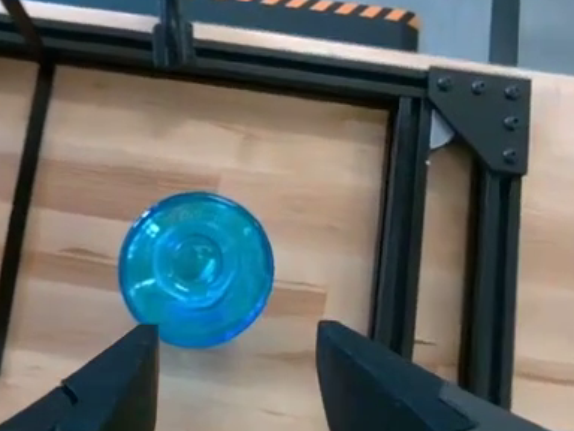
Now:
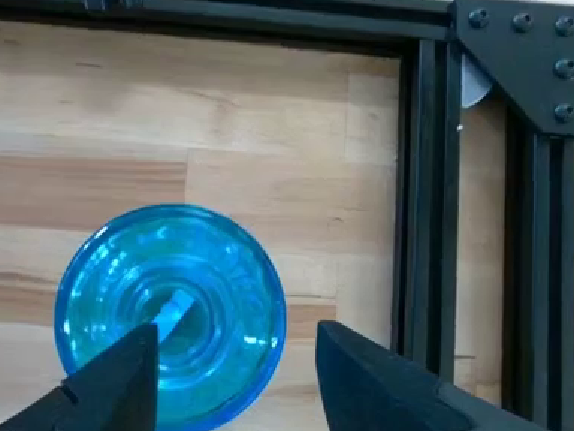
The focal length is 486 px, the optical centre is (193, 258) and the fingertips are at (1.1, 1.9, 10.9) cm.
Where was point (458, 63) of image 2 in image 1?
[429, 115]
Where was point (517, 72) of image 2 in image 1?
[475, 124]
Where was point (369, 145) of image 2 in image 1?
[358, 173]
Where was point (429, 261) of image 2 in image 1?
[398, 262]
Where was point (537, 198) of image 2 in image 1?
[487, 219]
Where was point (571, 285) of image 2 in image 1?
[513, 291]
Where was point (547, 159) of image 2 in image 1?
[498, 191]
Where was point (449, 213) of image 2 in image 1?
[415, 226]
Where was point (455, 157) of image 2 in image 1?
[422, 185]
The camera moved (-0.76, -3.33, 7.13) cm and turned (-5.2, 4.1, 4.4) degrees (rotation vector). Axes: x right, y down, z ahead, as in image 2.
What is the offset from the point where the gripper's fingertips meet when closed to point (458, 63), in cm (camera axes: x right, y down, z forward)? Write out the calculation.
Same point in image 1: (429, 115)
Lens distortion: small
Without the rotation = (429, 115) rotated by (5.2, -4.1, -4.4) degrees = (381, 54)
Shift in x = 381 - 458 = -77 px
Pixels from centre = 381 - 193 = 188 px
Depth = (focal length * move right - pixels from centre * move ahead) / shift = (486 * (-0.76) - 188 * 7.13) / (-77) = (-369.36 - 1340.44) / (-77) = -1709.8 / (-77) = 22.2 cm
Right of the camera = (x - centre x) * depth / focal length = (458 - 193) * 22.2 / 486 = 12.1 cm
Down from the camera = (y - centre y) * depth / focal length = (63 - 258) * 22.2 / 486 = -8.9 cm
Offset = (right, down, depth) - fingertips = (12.1, -8.9, 22.2) - (1.1, 1.9, 10.9) = (11.0, -10.8, 11.3) cm
Between the fingers? no
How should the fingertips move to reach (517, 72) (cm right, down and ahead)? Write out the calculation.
Same point in image 1: (475, 124)
Lens distortion: small
Without the rotation = (475, 124) rotated by (5.2, -4.1, -4.4) degrees = (426, 61)
Shift in x = 426 - 517 = -91 px
Pixels from centre = 426 - 193 = 233 px
Depth = (focal length * move right - pixels from centre * move ahead) / shift = (486 * (-0.76) - 233 * 7.13) / (-91) = (-369.36 - 1661.29) / (-91) = -2030.65 / (-91) = 22.3 cm
Right of the camera ≈ 15.1 cm
Down from the camera ≈ -8.6 cm
Offset = (right, down, depth) - fingertips = (15.1, -8.6, 22.3) - (1.1, 1.9, 10.9) = (14.0, -10.5, 11.4) cm
Between the fingers? no
